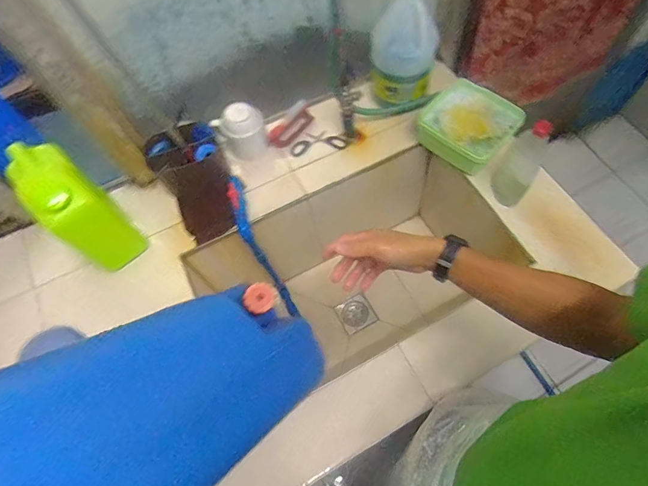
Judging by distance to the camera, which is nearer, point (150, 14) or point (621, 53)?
point (150, 14)

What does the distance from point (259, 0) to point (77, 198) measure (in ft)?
1.620

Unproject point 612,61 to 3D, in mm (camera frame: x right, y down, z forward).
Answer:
(1080, -679, 1385)

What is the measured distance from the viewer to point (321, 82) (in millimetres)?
963

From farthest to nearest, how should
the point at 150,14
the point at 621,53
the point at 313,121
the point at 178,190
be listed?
the point at 621,53 > the point at 313,121 > the point at 178,190 > the point at 150,14

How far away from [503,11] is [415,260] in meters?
0.868

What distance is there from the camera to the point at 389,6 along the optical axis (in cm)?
81.3

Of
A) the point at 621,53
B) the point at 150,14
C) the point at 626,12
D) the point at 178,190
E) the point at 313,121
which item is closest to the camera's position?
the point at 150,14

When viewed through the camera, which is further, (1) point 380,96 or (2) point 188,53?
(1) point 380,96

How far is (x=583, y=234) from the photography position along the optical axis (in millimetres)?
809

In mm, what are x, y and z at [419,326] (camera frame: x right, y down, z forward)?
(288, 251, 1143)

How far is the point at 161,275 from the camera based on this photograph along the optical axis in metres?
0.862

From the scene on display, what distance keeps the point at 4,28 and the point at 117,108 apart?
0.642 ft

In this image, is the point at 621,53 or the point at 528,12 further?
the point at 621,53

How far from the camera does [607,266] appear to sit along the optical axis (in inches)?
30.82

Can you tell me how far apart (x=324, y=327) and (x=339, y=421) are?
0.493 meters

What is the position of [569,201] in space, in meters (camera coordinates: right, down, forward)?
(0.563, -0.095, 0.849)

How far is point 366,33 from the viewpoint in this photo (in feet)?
2.872

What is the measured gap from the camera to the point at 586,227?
0.820 m

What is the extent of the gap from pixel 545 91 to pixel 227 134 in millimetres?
1313

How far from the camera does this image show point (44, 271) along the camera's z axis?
2.938 feet

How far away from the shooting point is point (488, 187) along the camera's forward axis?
86.2 centimetres

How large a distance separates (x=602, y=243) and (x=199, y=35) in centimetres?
93.8
